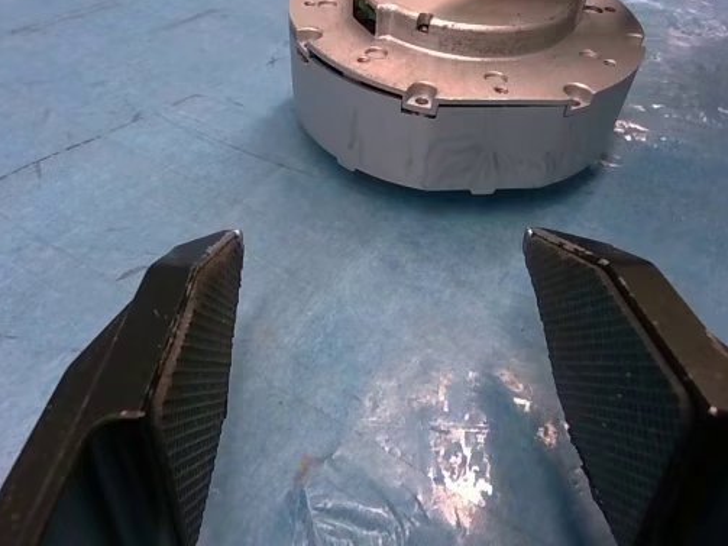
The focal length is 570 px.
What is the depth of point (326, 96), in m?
0.141
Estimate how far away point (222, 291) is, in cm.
9.8
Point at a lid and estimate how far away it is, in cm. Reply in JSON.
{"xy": [466, 3], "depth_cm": 14.0}
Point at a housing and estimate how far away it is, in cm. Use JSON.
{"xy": [452, 128], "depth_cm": 12.8}
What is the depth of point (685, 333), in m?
0.067
